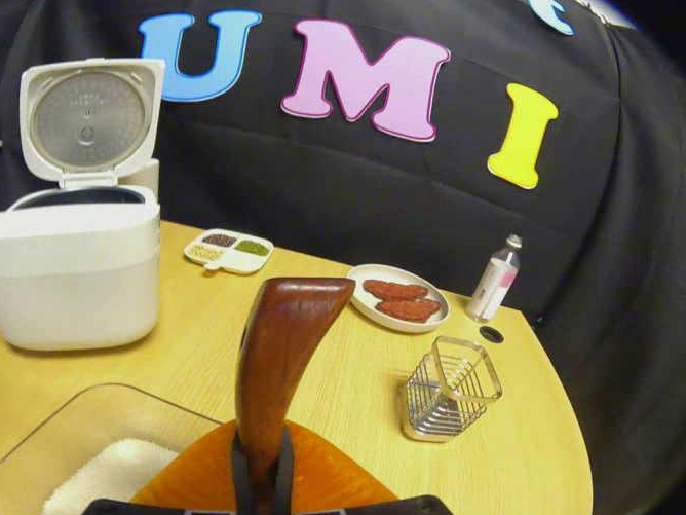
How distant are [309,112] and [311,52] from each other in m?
0.171

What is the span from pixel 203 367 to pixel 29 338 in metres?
0.216

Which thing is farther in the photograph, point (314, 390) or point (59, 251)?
point (314, 390)

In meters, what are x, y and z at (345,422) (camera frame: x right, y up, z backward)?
(0.013, -0.202, -0.317)

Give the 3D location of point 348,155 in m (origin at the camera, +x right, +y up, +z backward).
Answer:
(0.023, 0.264, -0.726)

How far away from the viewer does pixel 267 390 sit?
95 millimetres

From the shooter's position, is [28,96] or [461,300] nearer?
[28,96]

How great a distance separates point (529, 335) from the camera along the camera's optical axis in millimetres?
618

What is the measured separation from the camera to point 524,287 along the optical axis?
0.895 m

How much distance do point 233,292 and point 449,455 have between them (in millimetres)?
421

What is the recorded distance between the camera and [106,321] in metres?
0.277

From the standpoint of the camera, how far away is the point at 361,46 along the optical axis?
1.989 feet

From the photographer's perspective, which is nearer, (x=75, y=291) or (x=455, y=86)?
(x=75, y=291)

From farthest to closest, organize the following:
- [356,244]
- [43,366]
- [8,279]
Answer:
[356,244]
[43,366]
[8,279]

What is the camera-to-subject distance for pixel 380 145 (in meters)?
0.718

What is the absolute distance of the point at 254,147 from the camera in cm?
70.3

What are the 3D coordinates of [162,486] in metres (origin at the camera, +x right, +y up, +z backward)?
(-0.049, -0.080, -0.065)

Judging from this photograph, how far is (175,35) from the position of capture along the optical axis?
0.541 meters

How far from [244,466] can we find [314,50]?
80.5 centimetres

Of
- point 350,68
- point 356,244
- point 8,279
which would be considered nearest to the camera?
point 8,279

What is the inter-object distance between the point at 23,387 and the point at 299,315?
14.34 inches

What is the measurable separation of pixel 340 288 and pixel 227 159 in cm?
72.0

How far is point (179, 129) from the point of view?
0.662m
